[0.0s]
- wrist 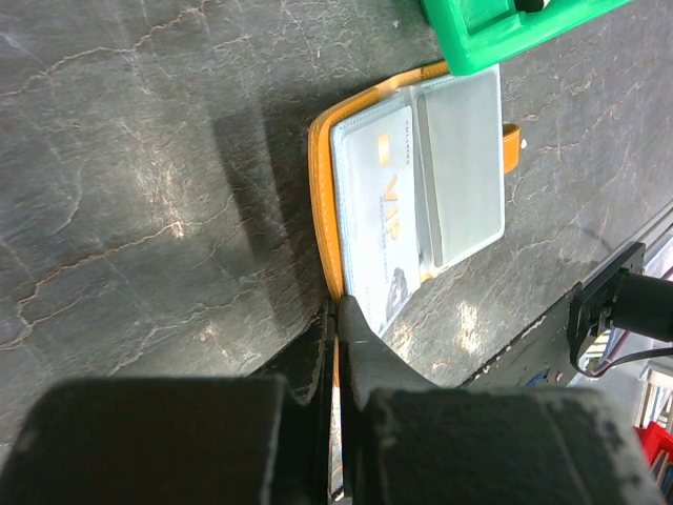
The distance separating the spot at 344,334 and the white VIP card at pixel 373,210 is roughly 0.059m.
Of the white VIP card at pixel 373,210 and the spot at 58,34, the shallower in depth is the spot at 58,34.
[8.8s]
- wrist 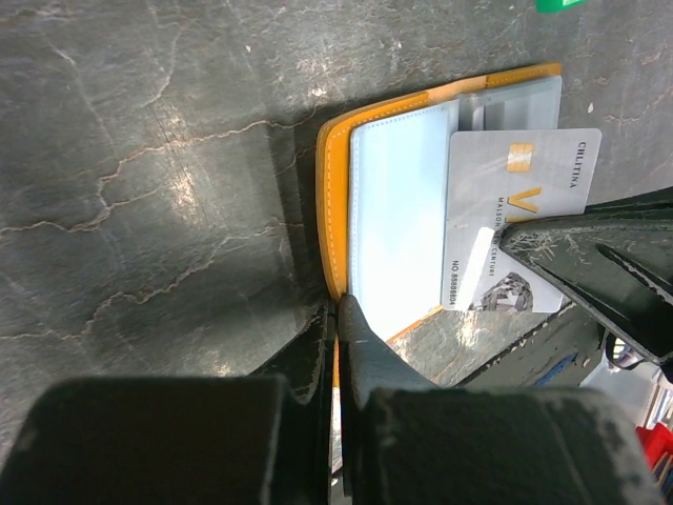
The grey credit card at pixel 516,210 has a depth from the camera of 0.169m.
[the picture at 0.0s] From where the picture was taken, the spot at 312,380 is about 0.076m away.
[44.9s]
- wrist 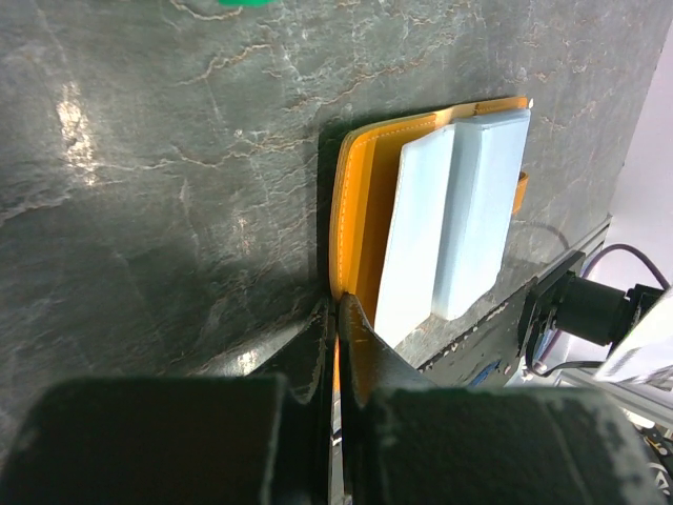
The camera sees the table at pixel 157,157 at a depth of 0.090m.
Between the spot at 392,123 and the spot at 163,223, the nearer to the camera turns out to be the spot at 163,223.
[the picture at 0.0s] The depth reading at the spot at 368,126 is 0.140m.
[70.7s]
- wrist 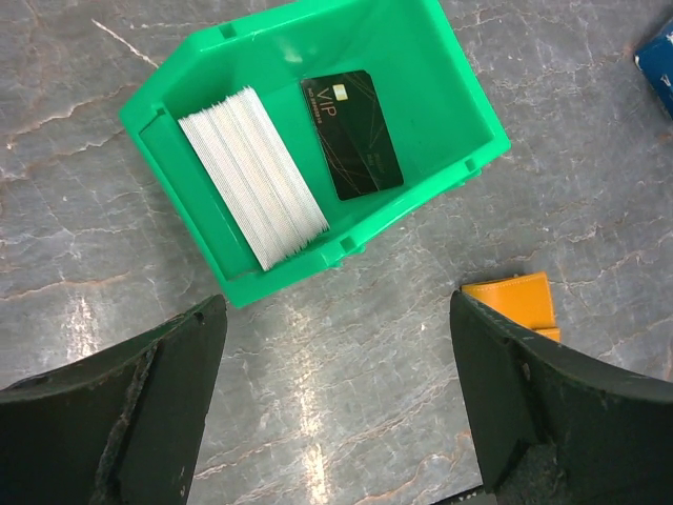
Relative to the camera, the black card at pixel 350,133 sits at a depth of 0.289m.
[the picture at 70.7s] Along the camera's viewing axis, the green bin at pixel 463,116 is 0.246m out.
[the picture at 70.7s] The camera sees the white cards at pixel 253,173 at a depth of 0.206m.
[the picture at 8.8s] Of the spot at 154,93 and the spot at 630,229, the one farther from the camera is the spot at 630,229.
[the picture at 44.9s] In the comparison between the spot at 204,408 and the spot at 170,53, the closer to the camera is the spot at 204,408.
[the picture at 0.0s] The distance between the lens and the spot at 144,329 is 0.131m.
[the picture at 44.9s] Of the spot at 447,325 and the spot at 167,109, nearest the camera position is the spot at 167,109.
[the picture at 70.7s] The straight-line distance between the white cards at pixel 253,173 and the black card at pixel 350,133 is 0.106m.
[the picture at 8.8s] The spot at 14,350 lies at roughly 0.097m from the camera.
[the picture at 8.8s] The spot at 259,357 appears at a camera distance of 0.145m.
